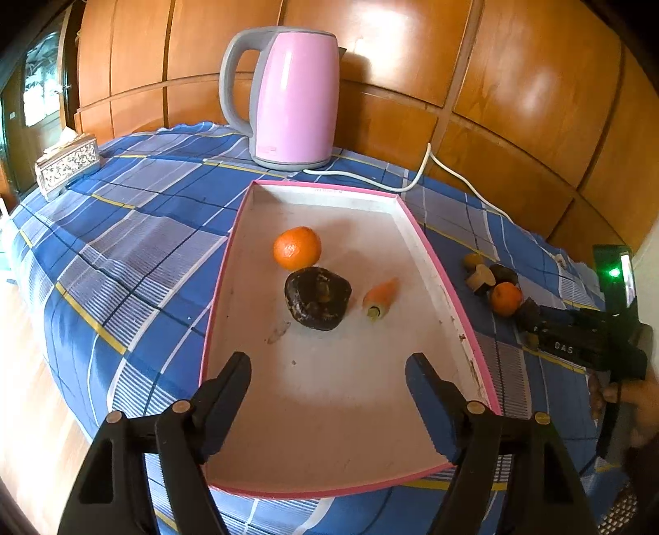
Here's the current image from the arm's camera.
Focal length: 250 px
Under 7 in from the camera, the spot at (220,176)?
no
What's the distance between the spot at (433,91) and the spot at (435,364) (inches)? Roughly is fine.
19 in or so.
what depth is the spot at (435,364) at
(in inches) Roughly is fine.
Estimated at 7 in.
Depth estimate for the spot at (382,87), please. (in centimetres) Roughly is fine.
Close to 38 cm.
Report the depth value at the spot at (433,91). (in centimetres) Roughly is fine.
Somewhere near 35 cm.
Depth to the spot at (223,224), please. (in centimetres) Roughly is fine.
26 cm or so.
